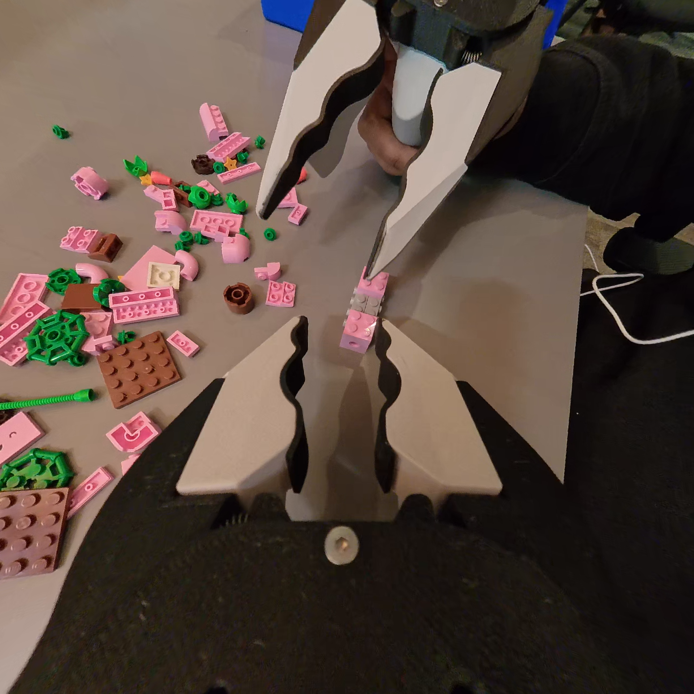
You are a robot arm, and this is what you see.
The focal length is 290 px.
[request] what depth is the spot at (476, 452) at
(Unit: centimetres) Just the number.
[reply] 7.1
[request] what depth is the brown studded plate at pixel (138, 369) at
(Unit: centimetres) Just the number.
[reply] 15.4
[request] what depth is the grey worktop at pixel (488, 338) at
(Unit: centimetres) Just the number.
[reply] 19.3
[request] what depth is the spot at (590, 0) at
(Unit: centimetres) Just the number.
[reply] 196.6
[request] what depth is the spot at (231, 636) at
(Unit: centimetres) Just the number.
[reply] 4.1
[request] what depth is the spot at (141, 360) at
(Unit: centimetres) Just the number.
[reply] 15.5
